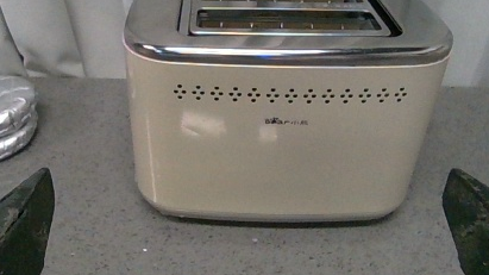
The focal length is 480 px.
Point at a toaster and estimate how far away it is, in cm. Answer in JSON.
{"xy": [283, 93], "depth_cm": 34.5}
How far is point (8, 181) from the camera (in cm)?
47.5
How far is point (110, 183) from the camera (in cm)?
47.2
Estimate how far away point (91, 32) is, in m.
0.636
